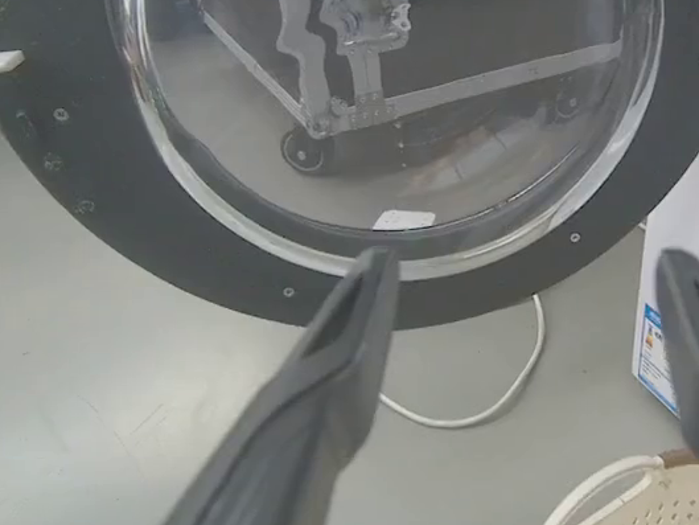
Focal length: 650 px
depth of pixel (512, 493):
0.65 m
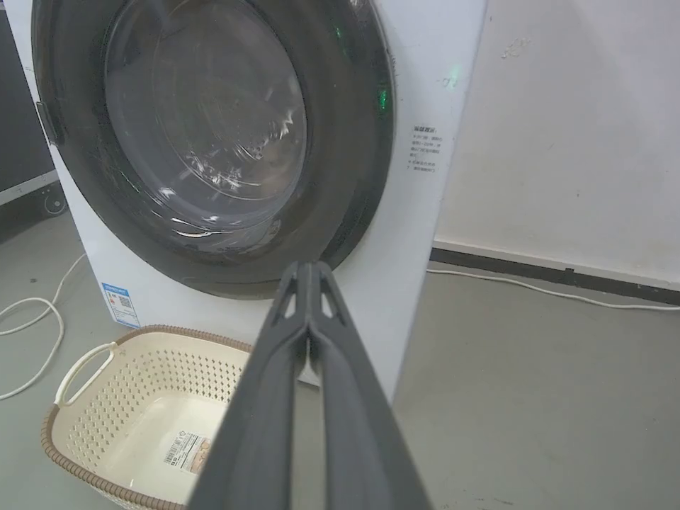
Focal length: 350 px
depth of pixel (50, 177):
1.09 m
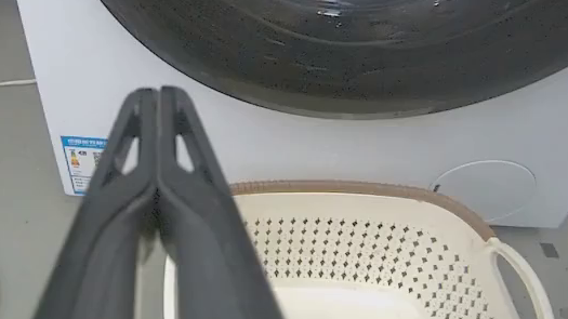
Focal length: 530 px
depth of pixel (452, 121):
0.59 m
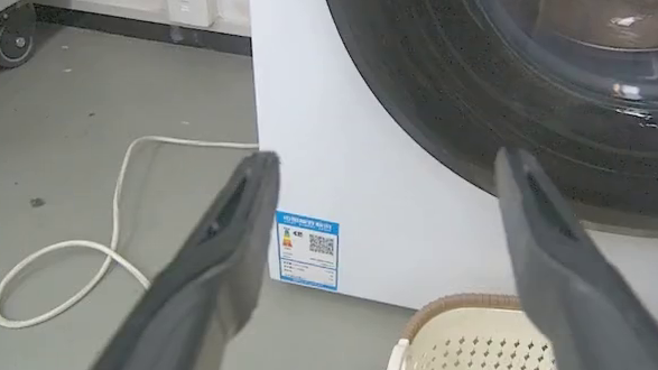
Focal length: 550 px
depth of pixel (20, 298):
0.70 m
